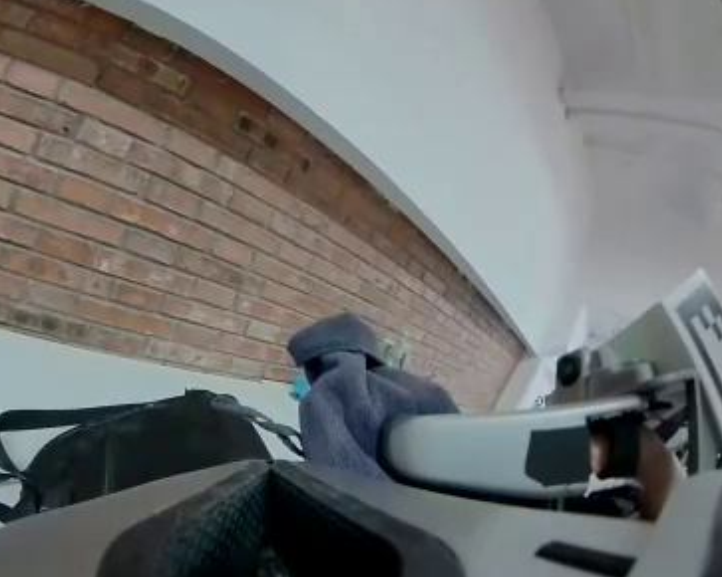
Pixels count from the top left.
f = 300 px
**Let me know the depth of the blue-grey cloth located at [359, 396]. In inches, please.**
about 4.9in

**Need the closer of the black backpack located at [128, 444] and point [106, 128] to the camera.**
the black backpack located at [128, 444]

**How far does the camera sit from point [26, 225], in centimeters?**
about 34.4cm

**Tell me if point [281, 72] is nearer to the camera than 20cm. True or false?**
false

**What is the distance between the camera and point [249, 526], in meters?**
about 0.076m

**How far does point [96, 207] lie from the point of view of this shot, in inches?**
about 17.4in

